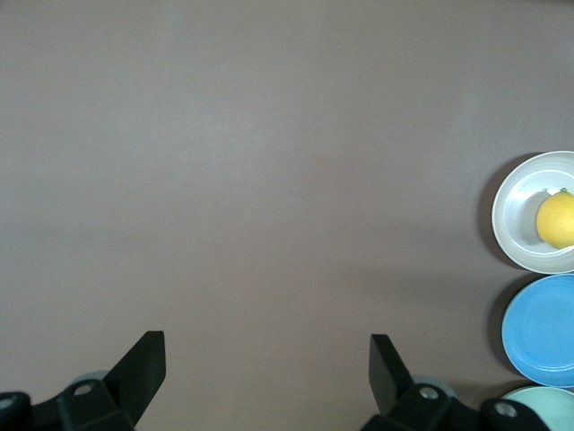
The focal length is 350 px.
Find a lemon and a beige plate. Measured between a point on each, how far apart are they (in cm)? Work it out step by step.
Lemon: pixel (558, 219), depth ≈ 52.3 cm
Beige plate: pixel (516, 215), depth ≈ 57.4 cm
Gap in the image plane ≈ 3.2 cm
Depth gap = 57.4 − 52.3 = 5.1 cm
Distance = √(gap in the image plane² + depth gap²) = √(3.2² + 5.1²) = 6.0 cm
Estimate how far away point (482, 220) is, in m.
0.59
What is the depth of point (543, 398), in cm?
59.8
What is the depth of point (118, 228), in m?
0.64
